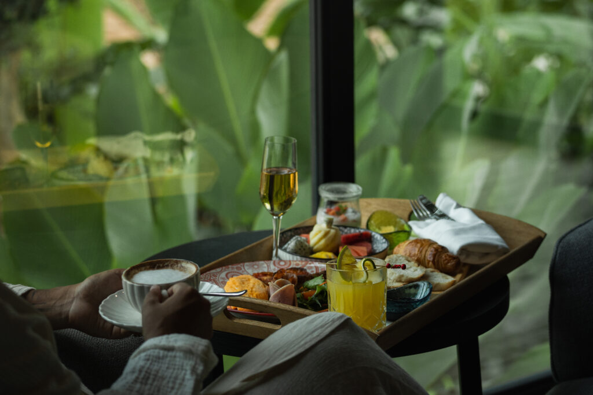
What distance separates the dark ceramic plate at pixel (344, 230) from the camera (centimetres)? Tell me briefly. 143 centimetres.
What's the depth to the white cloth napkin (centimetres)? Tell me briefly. Somewhere near 139 centimetres.
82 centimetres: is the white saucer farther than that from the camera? Yep.
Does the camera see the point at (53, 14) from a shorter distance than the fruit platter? Nope.
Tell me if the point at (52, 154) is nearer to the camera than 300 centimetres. Yep.
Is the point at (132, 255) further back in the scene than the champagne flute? Yep.
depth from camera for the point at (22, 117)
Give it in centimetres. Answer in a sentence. The depth is 159 centimetres.
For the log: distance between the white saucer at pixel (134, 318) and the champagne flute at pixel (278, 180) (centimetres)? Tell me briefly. About 35 centimetres.
